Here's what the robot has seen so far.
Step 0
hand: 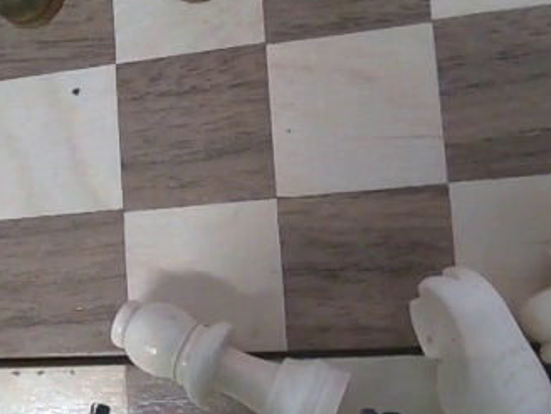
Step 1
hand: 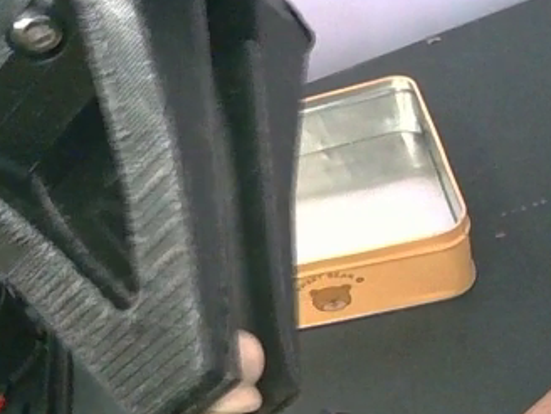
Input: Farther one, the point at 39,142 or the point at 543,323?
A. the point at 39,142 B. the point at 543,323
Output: B
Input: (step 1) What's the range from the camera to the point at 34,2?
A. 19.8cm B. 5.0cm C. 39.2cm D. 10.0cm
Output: D
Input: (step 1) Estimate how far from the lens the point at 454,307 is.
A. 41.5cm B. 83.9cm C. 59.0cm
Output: A
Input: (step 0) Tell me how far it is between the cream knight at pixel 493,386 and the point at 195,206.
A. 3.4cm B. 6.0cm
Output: B
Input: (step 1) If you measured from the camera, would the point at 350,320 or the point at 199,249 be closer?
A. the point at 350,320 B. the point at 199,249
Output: B
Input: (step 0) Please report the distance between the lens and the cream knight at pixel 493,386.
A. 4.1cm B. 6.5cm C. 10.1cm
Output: C
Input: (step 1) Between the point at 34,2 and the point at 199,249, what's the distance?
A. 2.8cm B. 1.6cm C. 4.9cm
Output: C
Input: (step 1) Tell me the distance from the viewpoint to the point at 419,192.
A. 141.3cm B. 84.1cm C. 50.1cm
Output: C
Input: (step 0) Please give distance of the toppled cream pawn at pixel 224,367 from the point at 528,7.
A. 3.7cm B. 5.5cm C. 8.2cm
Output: C
